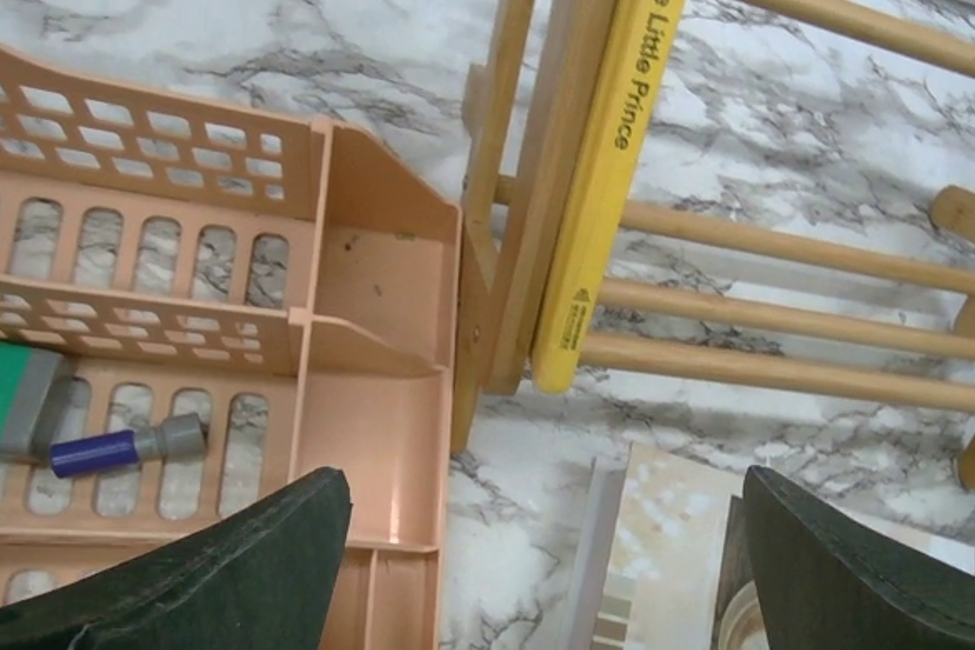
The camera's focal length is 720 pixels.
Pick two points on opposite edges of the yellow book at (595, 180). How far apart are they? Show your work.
Real size ≈ 1.7 cm
Endpoints: (573, 174), (629, 191)
Size in pixels = √((629 − 573)² + (191 − 174)²) = 59 px
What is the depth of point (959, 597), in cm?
8.1
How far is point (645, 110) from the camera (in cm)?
20.3
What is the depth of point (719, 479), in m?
0.36
